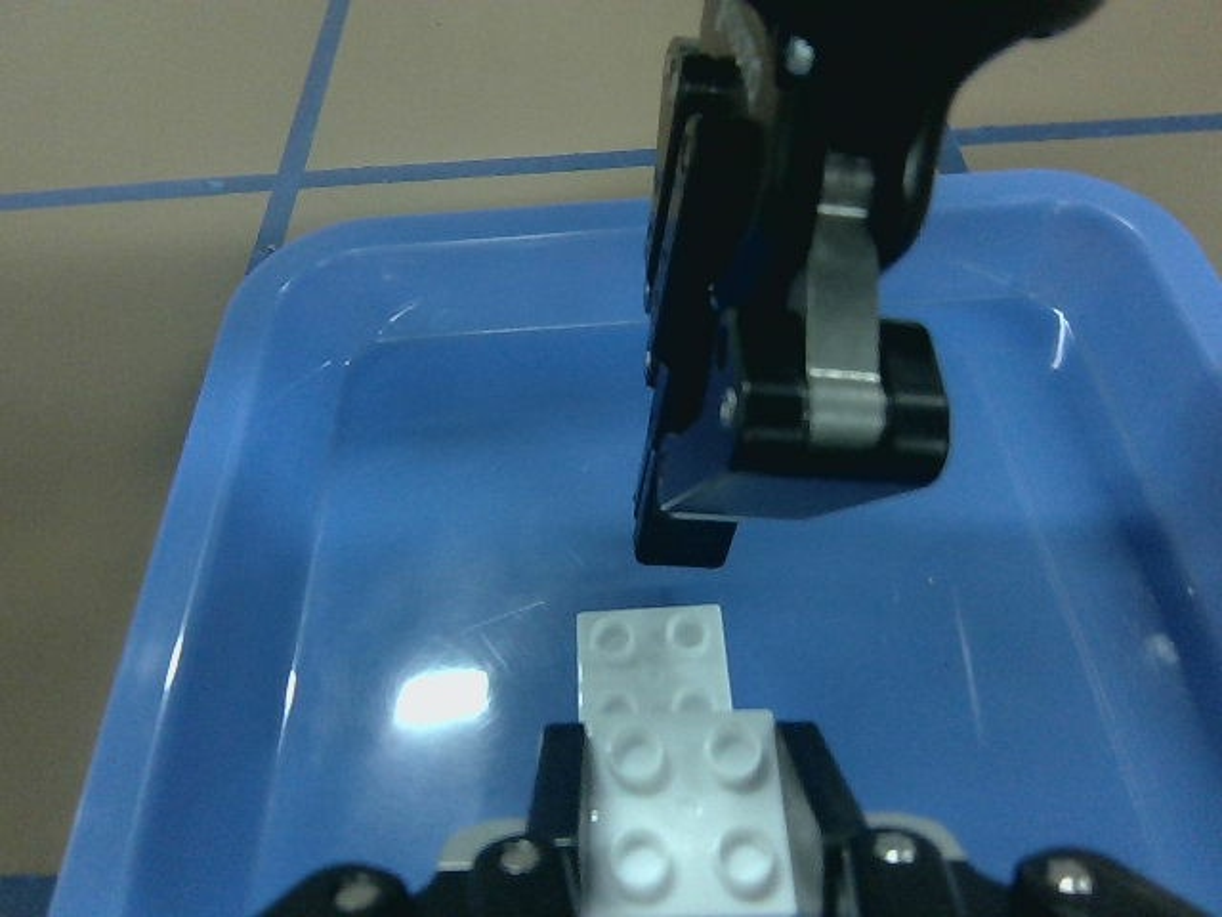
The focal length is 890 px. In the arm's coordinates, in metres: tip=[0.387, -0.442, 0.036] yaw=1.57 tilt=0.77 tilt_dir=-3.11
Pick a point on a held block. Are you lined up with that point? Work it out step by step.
Held block: at (688, 793)
Going straight down, the gripper lands at: (680, 778)
Gap right in the picture ≈ 0.001 m
Gap up in the picture ≈ -0.009 m
Picture right, in the arm's axes = (cos(yaw), sin(yaw)) = (cos(1.57), sin(1.57)) = (0.001, 1.000)
Picture up, in the arm's axes = (-sin(yaw), cos(yaw)) = (-1.000, 0.001)
Move = gap right · picture right + gap up · picture up = 0.001 · (0.001, 1.000) + (-0.009) · (-1.000, 0.001) = (0.009, 0.001) m
New position = tip + move = (0.387, -0.442) + (0.009, 0.001) = (0.396, -0.441) m
Distance to move = √(0.009² + 0.001²) = 0.009 m
Lined up (within 0.02 m)? 0.009 < 0.02, so yes
